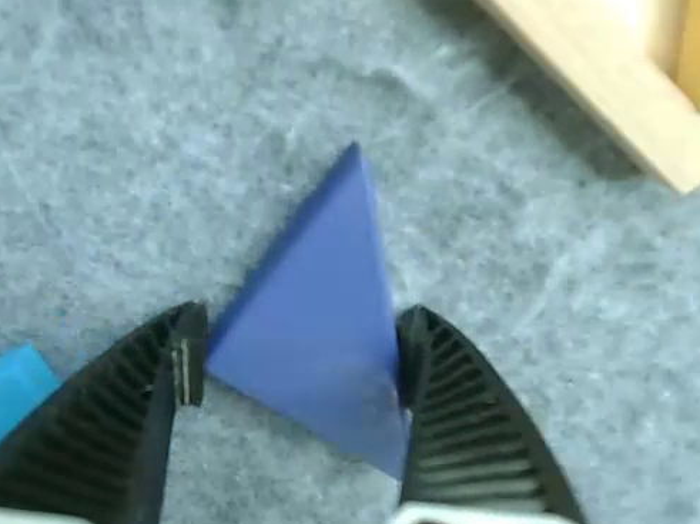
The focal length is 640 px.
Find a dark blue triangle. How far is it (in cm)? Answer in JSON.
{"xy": [302, 341], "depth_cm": 10.7}
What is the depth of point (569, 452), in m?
0.123
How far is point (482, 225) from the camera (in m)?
0.106
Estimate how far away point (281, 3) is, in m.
0.094
